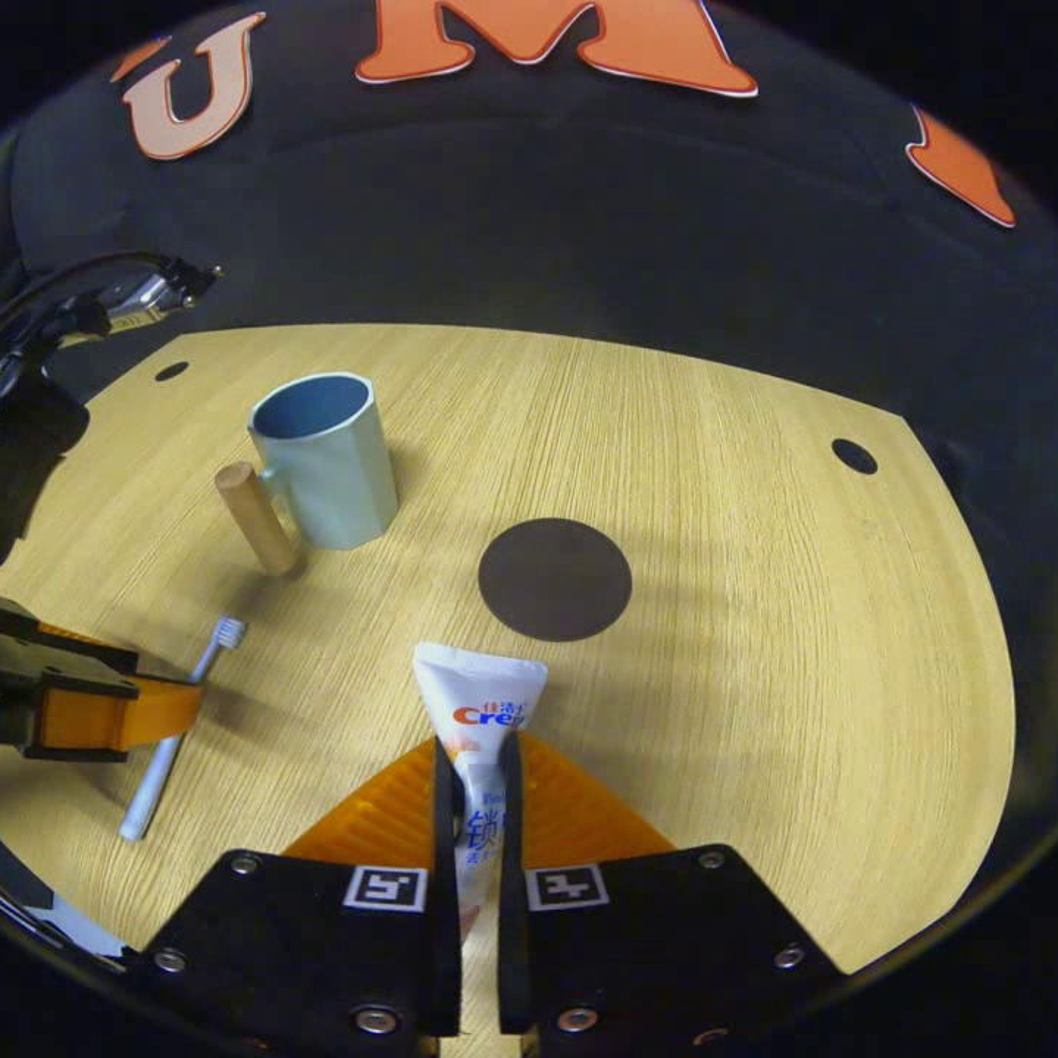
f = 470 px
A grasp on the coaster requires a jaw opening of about 0.083 meters.
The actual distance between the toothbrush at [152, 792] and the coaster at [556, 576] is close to 0.253 meters.
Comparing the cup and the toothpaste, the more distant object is the cup.
